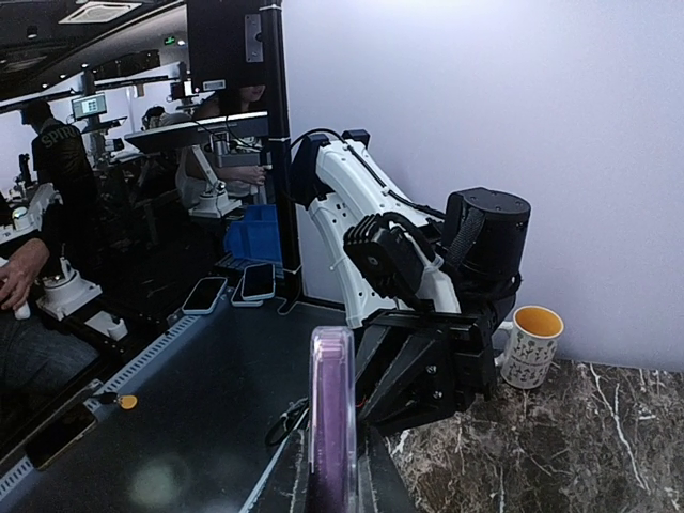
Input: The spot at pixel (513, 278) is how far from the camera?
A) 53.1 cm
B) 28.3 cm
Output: B
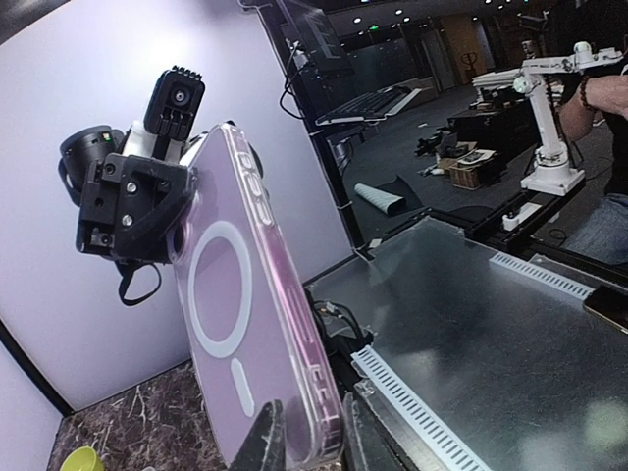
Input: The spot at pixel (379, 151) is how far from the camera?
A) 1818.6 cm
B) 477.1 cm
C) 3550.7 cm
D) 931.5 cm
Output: B
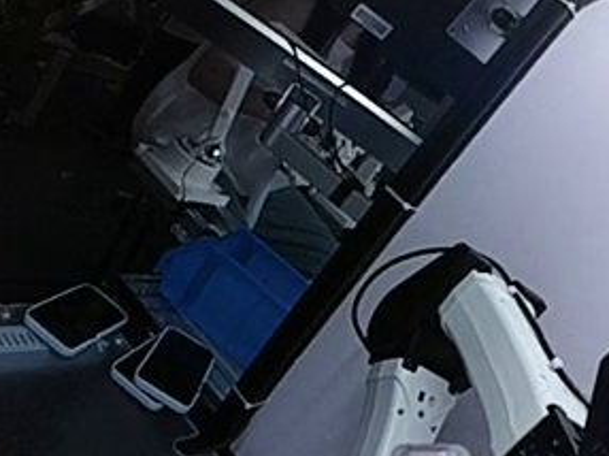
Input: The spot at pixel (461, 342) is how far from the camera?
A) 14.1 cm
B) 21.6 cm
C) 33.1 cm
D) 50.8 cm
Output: D
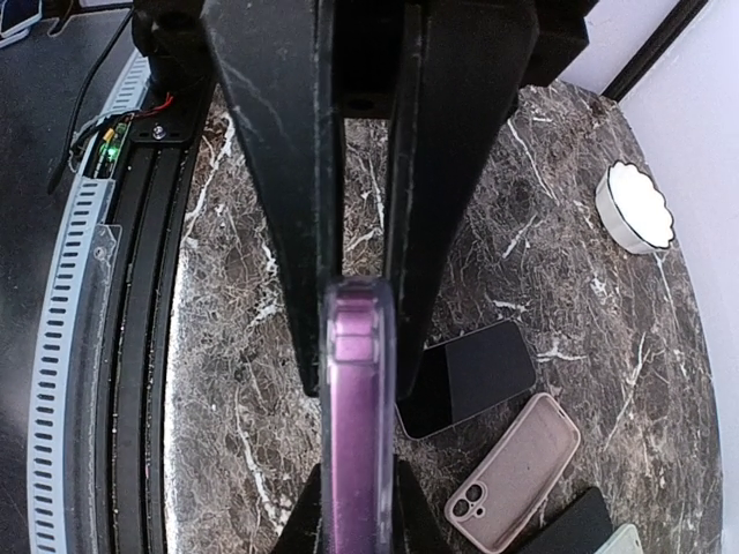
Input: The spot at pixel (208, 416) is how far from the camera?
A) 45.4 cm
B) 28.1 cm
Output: B
